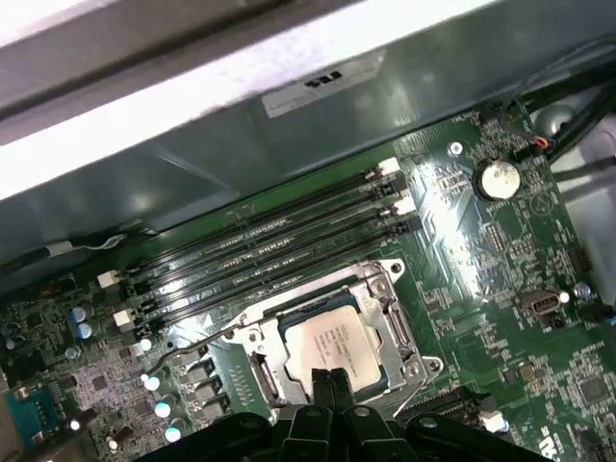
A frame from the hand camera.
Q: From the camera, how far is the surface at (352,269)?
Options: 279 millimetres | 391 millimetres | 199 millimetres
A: 199 millimetres
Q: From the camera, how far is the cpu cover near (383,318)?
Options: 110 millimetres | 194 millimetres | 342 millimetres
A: 194 millimetres
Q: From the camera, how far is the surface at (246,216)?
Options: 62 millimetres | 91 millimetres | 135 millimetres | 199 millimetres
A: 199 millimetres
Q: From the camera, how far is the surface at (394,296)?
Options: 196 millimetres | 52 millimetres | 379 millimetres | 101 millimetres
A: 196 millimetres
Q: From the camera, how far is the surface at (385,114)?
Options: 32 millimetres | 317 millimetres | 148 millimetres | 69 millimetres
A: 148 millimetres
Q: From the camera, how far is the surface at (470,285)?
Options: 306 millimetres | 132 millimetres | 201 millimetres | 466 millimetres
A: 201 millimetres
